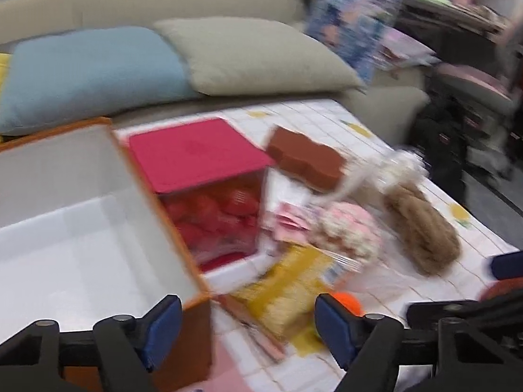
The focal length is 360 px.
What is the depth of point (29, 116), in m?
0.558
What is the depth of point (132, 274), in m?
0.367
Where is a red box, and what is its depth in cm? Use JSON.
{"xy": [207, 173], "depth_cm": 31.5}
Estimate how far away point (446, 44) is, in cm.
182.8
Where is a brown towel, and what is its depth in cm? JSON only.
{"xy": [426, 233], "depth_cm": 36.6}
